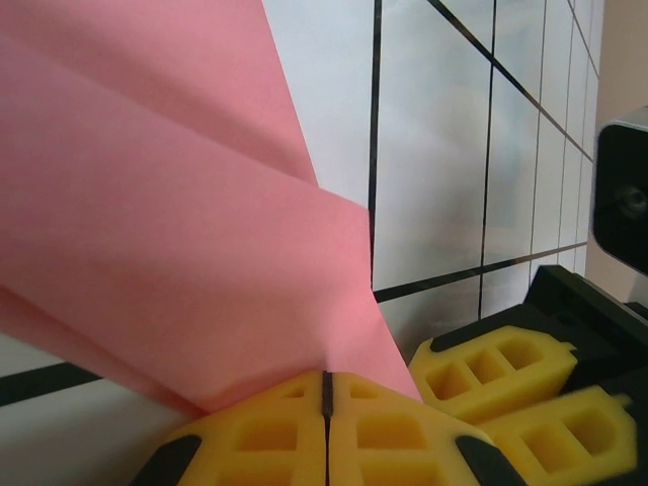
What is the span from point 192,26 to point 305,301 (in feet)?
0.188

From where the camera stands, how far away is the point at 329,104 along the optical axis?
0.099 metres

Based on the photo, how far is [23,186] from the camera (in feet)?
0.168

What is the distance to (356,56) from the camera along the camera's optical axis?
0.349ft

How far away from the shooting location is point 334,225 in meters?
0.098

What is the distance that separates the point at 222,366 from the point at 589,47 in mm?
514

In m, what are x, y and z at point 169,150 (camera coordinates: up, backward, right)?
(0.015, -0.065, -0.025)

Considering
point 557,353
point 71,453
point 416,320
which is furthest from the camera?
point 416,320

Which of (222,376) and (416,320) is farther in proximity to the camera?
(416,320)

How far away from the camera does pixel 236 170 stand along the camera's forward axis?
3.00 inches

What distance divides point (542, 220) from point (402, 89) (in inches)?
8.58

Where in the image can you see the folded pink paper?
(152, 223)

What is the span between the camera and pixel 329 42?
0.098m

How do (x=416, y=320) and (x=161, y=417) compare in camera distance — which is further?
(x=416, y=320)

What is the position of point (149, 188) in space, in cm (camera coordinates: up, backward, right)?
(0.9, -6.3, -2.7)

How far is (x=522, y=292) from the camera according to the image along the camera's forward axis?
0.261 metres

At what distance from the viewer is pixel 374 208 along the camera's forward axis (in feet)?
0.387
